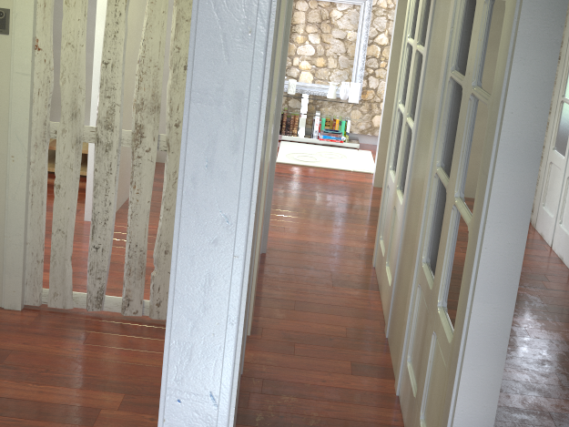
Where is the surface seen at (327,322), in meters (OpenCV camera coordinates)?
(0.25, 0.63, 4.79)

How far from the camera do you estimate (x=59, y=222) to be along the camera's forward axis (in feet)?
14.5

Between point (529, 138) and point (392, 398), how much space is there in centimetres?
193

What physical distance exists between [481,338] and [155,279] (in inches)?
88.6

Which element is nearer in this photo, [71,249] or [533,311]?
[71,249]

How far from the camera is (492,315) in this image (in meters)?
2.66

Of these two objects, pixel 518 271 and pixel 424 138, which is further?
pixel 424 138

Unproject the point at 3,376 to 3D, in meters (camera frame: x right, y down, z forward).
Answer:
(-1.31, 0.75, 3.85)

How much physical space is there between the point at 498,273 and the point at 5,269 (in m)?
2.87

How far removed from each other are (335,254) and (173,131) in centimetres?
207

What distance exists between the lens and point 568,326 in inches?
201

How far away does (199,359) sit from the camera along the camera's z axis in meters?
1.42

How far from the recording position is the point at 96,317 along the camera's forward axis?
454 centimetres

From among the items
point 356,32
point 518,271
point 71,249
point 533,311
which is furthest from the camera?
point 356,32

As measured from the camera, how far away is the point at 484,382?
8.98 feet

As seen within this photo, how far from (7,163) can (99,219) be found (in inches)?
22.3

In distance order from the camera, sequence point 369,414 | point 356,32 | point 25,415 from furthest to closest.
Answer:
point 356,32 > point 369,414 > point 25,415

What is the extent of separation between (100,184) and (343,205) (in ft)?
10.5

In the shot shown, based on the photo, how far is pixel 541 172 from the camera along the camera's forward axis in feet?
23.2

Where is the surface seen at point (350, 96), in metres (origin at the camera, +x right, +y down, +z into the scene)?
(0.76, -1.37, 9.31)

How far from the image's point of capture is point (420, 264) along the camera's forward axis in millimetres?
3794

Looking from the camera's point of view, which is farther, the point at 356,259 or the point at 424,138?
the point at 356,259

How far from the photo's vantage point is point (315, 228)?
6.47 m
